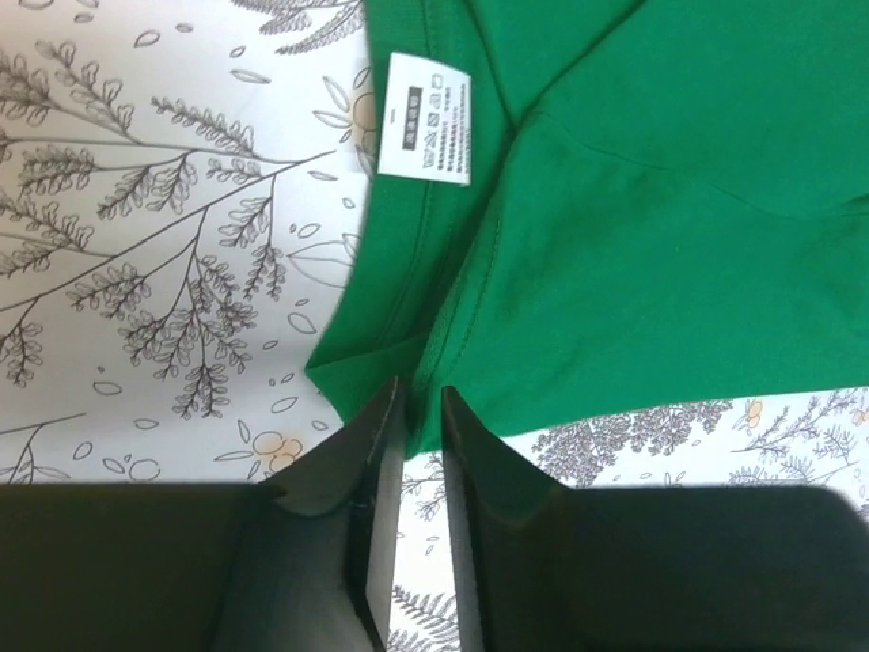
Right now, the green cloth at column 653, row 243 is 10.0 centimeters from the gripper tips.
